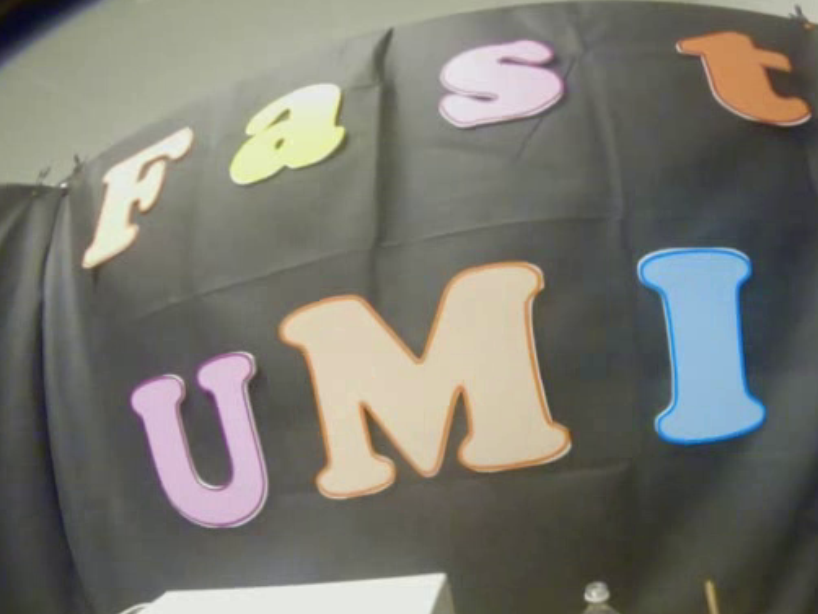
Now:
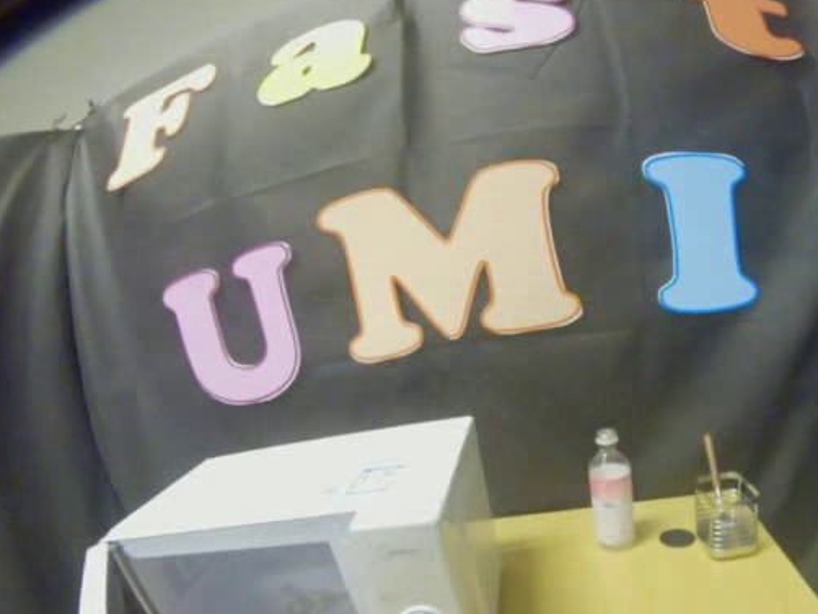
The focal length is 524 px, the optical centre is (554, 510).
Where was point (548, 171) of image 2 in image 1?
[531, 276]
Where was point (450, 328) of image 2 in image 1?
[424, 463]
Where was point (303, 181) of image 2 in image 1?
[270, 280]
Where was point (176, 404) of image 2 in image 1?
[147, 517]
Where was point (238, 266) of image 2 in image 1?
[203, 375]
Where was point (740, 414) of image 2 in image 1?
[745, 555]
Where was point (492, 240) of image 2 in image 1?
[470, 359]
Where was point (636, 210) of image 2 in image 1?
[630, 320]
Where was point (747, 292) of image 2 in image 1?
[753, 415]
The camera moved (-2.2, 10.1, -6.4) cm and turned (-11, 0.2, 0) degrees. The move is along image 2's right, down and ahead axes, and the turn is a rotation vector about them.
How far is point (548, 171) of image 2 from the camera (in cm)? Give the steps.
Same point in image 1: (531, 276)
Lens distortion: too large to triangulate
Estimated depth ≈ 59.9 cm
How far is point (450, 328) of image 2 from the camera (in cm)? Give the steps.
Same point in image 1: (424, 463)
Lens distortion: too large to triangulate
Estimated depth ≈ 72.9 cm
